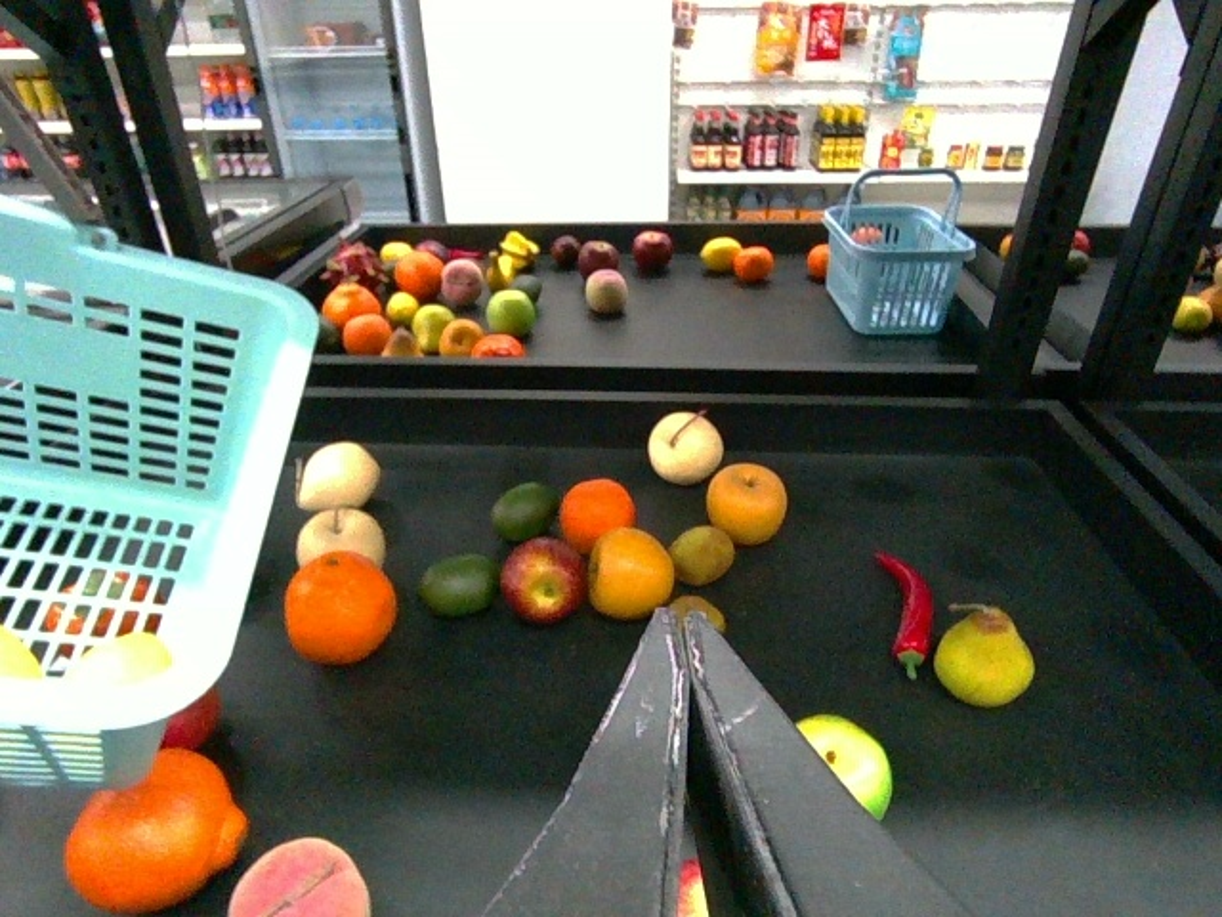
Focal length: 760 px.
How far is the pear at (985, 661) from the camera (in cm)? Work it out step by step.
Physical size ≈ 8.4 cm
Edges: (985, 604), (985, 707)
Size in the image = 707 - 604 = 103 px
Depth = focal length * physical size / size in the image = 760 * 8.4 / 103 = 62.0 cm
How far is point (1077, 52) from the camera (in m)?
0.759
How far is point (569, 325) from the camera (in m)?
1.445
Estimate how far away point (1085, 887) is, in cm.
50.7
